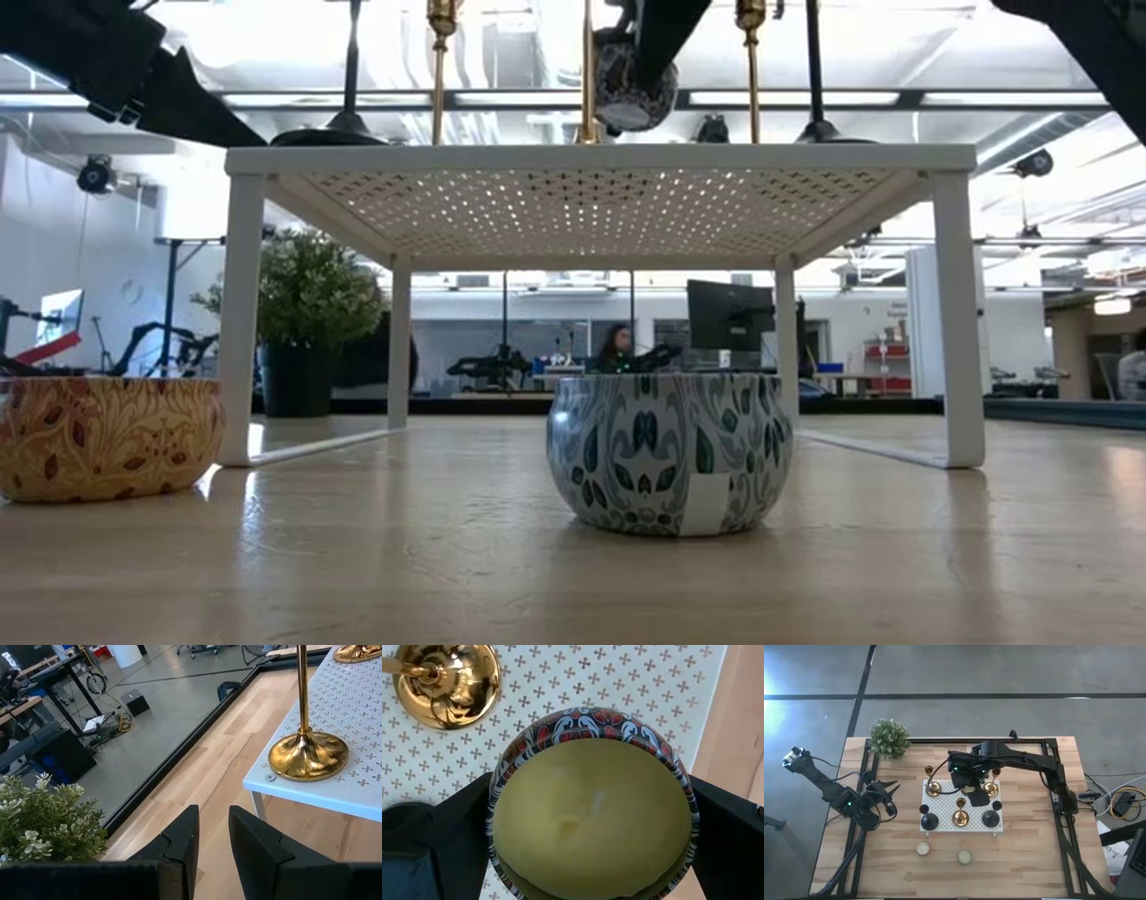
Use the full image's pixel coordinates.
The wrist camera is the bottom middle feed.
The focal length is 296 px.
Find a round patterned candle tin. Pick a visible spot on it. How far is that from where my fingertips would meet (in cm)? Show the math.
Where the fingertips would meet: at (590, 790), depth ≈ 10.9 cm
Round patterned candle tin: at (590, 816), depth ≈ 8.8 cm
Ahead = object depth − fingertip depth = 8.8 − 10.9 = -2.1 cm
Right of the fingertips ≈ -0.2 cm
Down from the fingertips ≈ 0.4 cm
Straight-line distance = √(ahead² + right² + down²) = √((-2.1)² + (-0.2)² + 0.4²) = 2.1 cm
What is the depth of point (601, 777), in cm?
8.4
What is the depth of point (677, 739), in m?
0.184
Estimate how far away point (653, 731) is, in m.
0.085
